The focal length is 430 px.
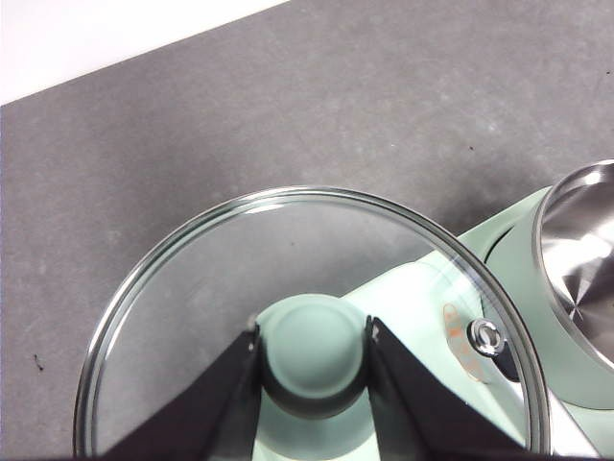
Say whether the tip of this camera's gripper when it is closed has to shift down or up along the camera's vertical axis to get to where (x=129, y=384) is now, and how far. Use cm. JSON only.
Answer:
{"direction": "down", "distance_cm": 2.1}

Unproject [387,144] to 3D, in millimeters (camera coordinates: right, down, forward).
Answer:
(78, -93, 468)

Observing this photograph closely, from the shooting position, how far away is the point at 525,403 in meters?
0.145

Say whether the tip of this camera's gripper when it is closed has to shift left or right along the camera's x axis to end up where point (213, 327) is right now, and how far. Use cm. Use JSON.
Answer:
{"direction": "left", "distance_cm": 3.7}

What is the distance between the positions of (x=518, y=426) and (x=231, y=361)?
0.137 metres

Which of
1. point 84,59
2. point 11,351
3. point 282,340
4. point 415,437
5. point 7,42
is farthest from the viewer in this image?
point 84,59

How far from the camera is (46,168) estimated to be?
16.96 inches

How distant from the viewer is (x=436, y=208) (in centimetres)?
43.8

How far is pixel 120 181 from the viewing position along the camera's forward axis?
0.429 meters

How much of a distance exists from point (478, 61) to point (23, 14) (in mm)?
480

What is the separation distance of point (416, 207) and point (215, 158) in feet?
0.692

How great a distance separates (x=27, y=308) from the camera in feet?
1.221

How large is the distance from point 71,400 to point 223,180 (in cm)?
22.9

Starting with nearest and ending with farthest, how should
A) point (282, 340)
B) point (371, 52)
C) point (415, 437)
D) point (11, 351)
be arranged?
1. point (415, 437)
2. point (282, 340)
3. point (11, 351)
4. point (371, 52)

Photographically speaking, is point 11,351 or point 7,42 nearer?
point 11,351

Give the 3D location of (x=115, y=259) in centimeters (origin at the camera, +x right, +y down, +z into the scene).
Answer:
(-17.9, 2.6, 39.5)

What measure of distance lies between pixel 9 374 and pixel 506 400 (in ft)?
1.206

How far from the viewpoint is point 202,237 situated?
164mm

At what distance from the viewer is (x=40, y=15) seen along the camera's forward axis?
402 mm

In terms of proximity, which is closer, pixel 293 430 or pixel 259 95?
pixel 293 430

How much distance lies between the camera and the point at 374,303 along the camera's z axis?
16.7cm

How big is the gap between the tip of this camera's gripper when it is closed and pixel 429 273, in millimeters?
63

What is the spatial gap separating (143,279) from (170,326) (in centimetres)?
1.9

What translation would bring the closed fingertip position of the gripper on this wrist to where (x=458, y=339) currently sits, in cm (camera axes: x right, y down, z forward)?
(5.3, 1.1, 4.0)

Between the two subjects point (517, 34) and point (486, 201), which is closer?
point (486, 201)

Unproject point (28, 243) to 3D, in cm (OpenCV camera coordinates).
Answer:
(-25.9, 1.1, 39.7)

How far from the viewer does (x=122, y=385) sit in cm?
14.4
